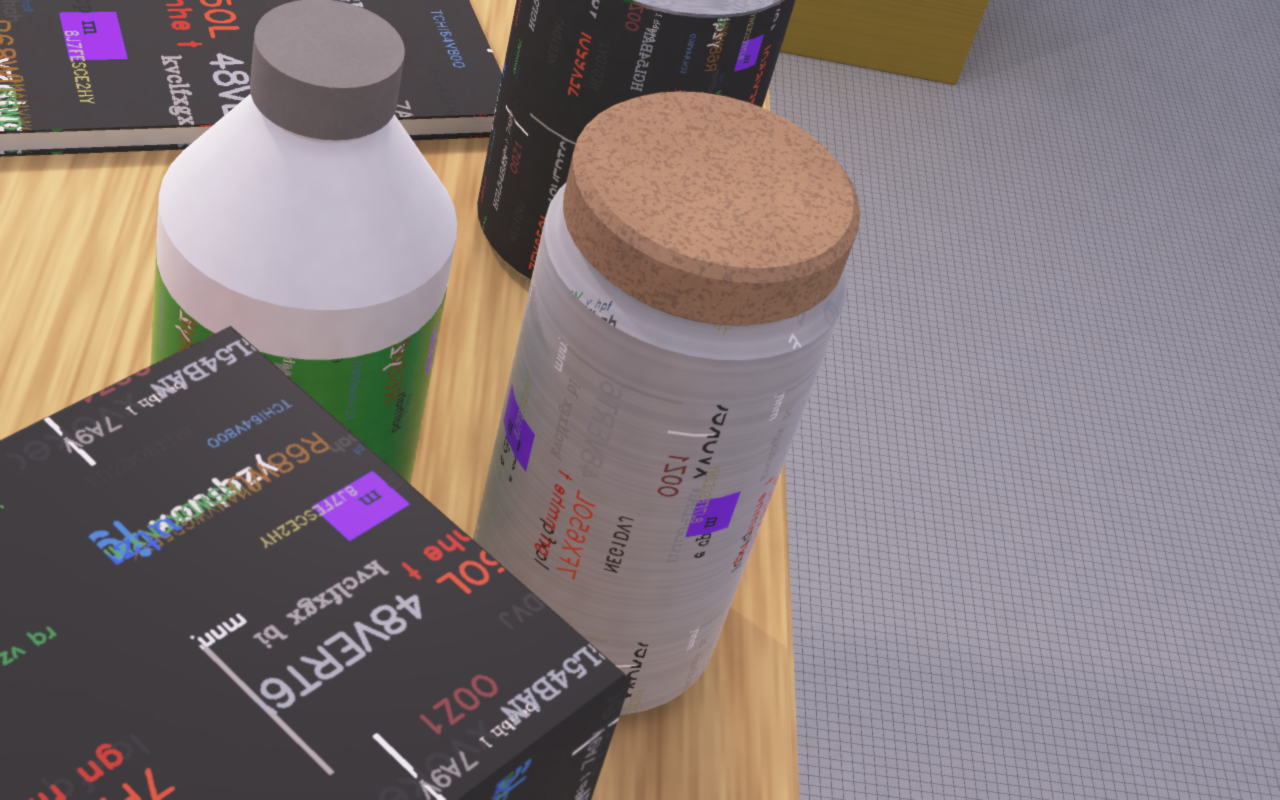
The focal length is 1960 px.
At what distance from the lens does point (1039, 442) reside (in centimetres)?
198.5

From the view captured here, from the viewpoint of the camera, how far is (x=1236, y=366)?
2.140m

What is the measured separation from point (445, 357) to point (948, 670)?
4.160ft

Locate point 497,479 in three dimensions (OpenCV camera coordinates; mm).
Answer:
(-32, 18, 439)

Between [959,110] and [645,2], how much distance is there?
1.942 m

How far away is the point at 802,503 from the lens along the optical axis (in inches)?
72.97

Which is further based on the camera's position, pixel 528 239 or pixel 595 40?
pixel 528 239

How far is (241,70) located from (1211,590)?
147.5 centimetres

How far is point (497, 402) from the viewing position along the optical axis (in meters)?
0.537

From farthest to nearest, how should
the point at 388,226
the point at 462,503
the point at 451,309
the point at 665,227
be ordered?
1. the point at 451,309
2. the point at 462,503
3. the point at 388,226
4. the point at 665,227

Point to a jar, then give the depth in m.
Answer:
(665, 372), 0.385 m

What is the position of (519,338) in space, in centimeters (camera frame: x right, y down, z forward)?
(-2.6, -1.3, 42.1)

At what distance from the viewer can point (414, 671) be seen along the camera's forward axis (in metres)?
0.225

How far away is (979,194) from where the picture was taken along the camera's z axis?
226.8 cm

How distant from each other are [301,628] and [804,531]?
161.6cm

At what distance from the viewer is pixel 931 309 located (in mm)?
2100

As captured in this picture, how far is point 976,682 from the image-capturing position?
174.1 centimetres

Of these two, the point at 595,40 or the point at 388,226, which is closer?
the point at 388,226
